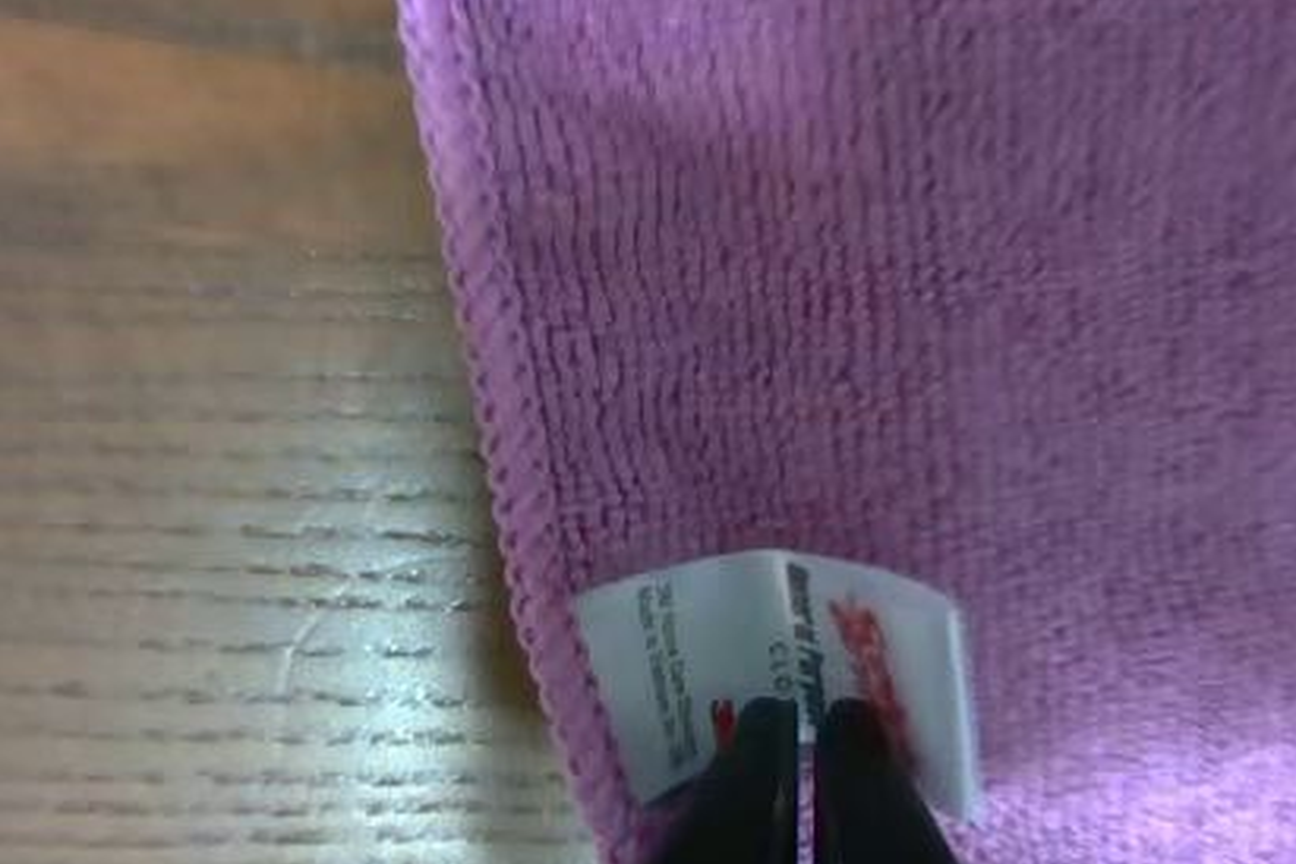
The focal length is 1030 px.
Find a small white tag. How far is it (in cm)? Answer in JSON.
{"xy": [720, 632], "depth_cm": 9.6}
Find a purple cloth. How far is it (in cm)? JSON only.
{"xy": [1120, 200], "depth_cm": 9.0}
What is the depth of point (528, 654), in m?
0.097
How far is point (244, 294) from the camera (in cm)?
9.1
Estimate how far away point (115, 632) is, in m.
0.096
